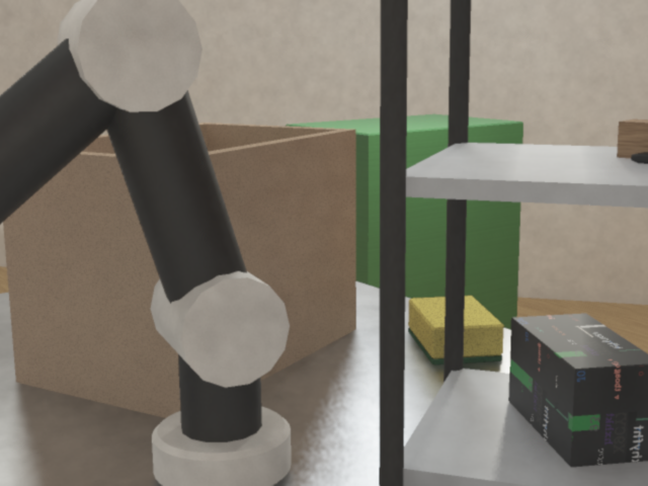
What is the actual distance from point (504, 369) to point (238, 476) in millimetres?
353

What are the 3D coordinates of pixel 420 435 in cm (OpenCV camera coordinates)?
(7.4, 14.9, 73.4)

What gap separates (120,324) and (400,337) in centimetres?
27.8

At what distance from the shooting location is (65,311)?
848 millimetres

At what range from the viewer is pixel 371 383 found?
2.908 feet

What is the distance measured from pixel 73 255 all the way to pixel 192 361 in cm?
24.1

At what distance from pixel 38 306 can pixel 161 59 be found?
357mm

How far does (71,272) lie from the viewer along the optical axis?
83.5 centimetres

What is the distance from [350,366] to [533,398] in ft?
0.77

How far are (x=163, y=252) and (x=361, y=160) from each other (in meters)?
1.74

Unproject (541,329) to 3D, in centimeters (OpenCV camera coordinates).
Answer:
(17.1, 6.8, 75.1)

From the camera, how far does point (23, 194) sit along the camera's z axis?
0.60 metres

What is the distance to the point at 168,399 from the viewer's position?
80.4cm

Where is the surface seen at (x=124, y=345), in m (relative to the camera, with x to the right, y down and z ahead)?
(-0.171, 0.088, 0.819)

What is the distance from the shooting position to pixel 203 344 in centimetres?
64.0

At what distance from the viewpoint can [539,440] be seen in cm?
72.2

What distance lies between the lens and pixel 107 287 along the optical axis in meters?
0.82

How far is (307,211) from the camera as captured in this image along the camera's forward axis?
3.077 ft
